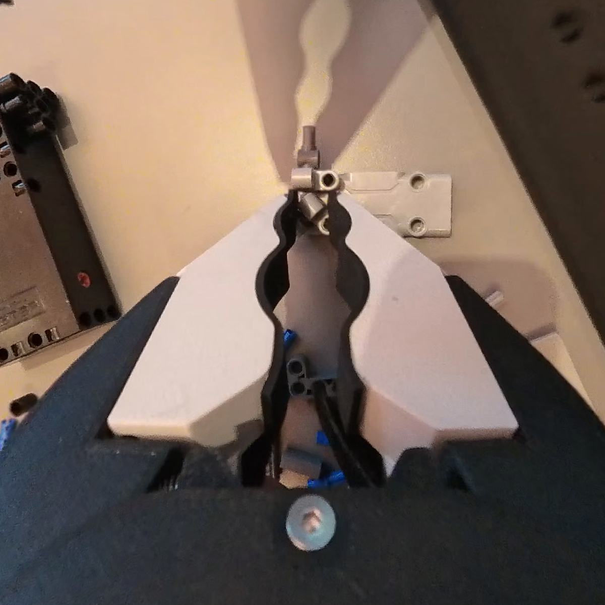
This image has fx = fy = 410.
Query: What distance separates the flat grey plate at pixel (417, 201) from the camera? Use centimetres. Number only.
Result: 14.5
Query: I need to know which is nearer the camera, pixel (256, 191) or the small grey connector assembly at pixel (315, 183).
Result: small grey connector assembly at pixel (315, 183)
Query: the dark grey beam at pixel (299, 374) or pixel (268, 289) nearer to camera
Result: pixel (268, 289)
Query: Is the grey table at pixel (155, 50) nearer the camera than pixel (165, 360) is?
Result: no
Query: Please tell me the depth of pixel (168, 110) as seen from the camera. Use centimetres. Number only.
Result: 16.3
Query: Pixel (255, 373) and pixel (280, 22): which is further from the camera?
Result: pixel (280, 22)
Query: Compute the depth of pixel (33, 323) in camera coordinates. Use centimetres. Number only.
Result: 16.3
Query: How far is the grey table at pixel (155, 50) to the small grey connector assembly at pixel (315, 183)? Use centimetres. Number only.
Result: 9.5
